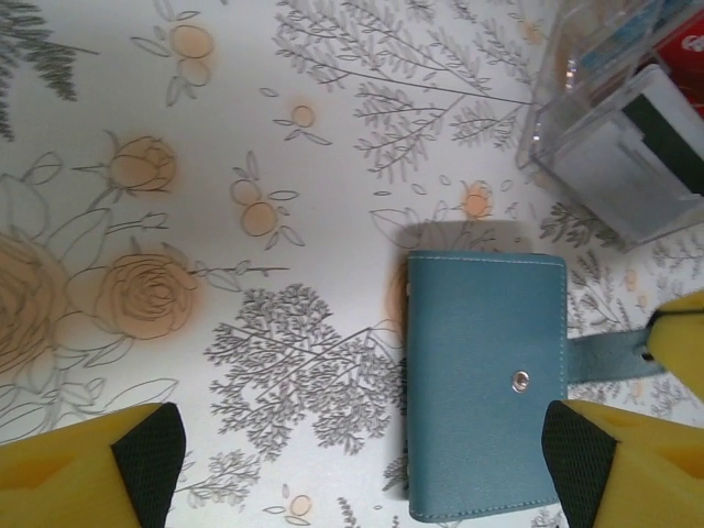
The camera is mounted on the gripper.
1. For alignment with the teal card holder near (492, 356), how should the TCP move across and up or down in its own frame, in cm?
Right 5.3 cm; down 3.7 cm
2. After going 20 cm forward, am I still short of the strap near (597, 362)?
No
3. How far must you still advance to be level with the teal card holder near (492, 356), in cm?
7.0 cm
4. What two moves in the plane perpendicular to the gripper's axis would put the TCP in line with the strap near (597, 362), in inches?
Right 4.6 in; down 2.5 in
